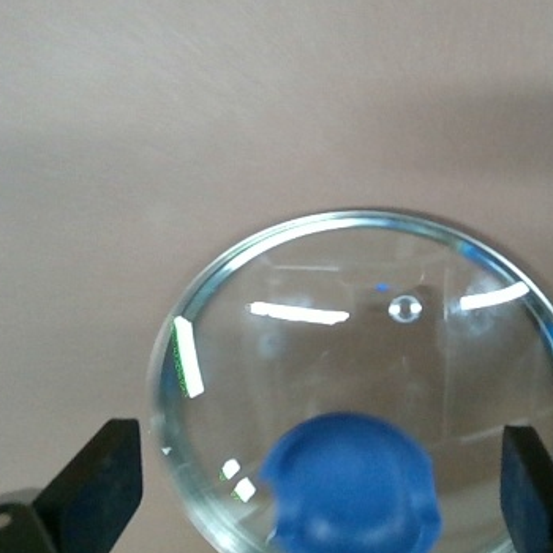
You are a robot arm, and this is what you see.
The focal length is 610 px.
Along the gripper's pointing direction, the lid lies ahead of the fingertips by 78 millimeters.
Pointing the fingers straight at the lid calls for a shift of 4 millimeters to the right and 0 millimeters up.
